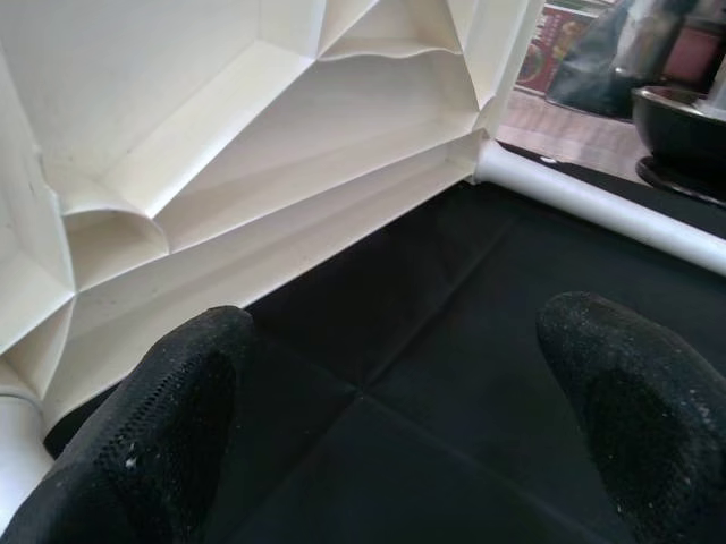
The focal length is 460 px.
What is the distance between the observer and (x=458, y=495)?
0.205 m

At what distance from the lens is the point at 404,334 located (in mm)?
289

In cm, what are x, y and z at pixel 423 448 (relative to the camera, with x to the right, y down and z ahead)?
(2.9, 8.9, 22.3)

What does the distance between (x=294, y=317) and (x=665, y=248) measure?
0.330m

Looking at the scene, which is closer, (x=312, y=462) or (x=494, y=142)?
(x=312, y=462)

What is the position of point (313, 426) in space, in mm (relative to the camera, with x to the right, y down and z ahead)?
(-24, 78, 223)

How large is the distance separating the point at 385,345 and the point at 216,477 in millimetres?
208

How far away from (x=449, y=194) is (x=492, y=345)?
217 millimetres

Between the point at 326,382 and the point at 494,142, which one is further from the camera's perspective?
the point at 494,142

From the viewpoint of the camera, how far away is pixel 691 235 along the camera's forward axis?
1.280 feet

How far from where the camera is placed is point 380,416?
0.234 metres

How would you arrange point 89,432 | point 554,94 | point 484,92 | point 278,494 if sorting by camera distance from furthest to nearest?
point 554,94
point 484,92
point 278,494
point 89,432

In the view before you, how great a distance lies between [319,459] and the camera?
8.23 inches

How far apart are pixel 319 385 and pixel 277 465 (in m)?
0.051

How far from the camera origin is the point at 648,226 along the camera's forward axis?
0.401 m

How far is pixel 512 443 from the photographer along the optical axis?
23.2 cm

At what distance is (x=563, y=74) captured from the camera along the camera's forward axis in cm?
78.3

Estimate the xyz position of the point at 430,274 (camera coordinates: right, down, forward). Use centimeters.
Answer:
(5.1, 0.8, 34.9)

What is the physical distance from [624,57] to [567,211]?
1.559 feet

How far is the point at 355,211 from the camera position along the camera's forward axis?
369 millimetres

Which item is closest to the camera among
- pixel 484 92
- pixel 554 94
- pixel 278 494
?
pixel 278 494

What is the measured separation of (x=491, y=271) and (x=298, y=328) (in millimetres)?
168

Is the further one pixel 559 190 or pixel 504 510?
pixel 559 190
